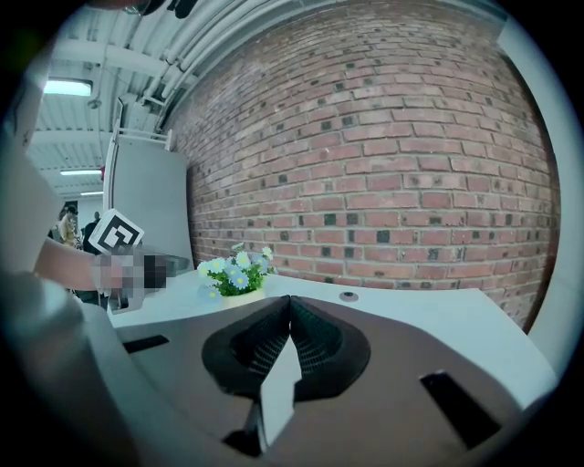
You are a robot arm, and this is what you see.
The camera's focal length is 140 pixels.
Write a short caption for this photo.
Robot gripper facing a brick wall
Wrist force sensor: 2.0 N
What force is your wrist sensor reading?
2.0 N
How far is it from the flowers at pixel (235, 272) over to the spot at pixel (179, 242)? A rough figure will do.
83 centimeters.
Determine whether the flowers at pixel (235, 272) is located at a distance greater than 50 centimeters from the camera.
No.
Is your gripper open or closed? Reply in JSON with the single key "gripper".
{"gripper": "closed"}
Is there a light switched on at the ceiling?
Yes, there is a lit light on the ceiling.
